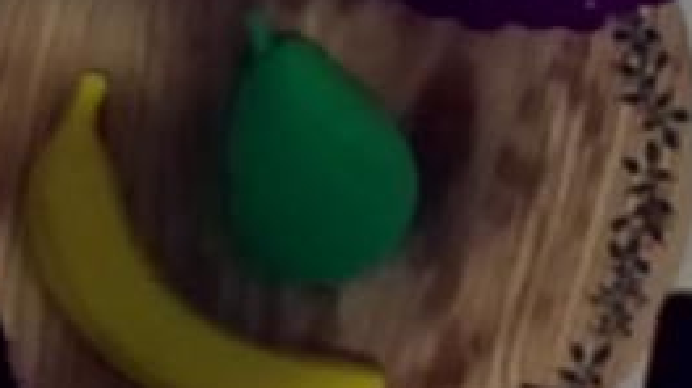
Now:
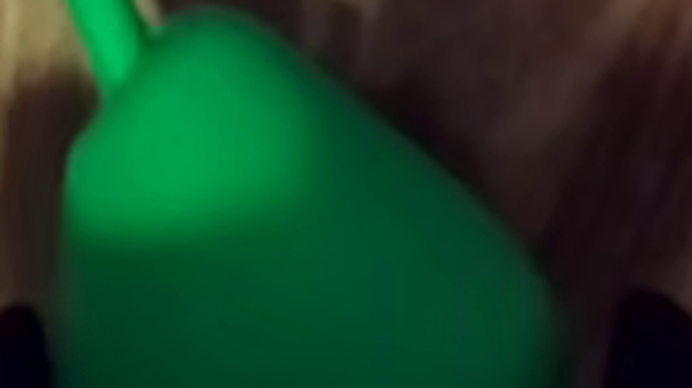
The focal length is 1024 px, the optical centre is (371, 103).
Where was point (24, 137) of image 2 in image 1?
[184, 120]
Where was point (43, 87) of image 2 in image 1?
[193, 98]
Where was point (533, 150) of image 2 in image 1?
[398, 117]
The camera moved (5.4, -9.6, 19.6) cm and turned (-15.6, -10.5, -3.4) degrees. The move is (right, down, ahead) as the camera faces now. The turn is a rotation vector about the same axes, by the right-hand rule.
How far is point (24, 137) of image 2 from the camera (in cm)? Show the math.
Match in image 1: (184, 120)
Lens distortion: too large to triangulate
Depth: about 14.7 cm
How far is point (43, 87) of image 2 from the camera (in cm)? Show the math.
Match in image 1: (193, 98)
Lens distortion: too large to triangulate
Depth: about 14.5 cm
